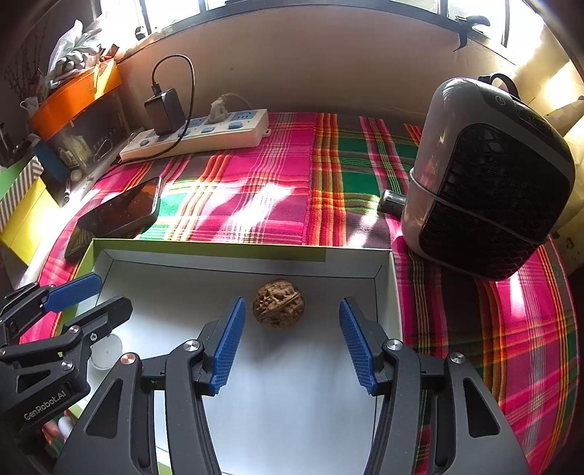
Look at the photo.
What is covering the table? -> The table is covered with a colourful plaid cloth that has a lot of red and pink in it.
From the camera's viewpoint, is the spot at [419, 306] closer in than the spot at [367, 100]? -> Yes
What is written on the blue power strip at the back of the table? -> The power strip at the back is white or cream rather than blue, and no writing can be made out on it.
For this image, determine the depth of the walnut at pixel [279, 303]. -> About 4.6 inches
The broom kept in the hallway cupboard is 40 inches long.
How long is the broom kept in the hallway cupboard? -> The broom in the hallway cupboard is 40 inches long.
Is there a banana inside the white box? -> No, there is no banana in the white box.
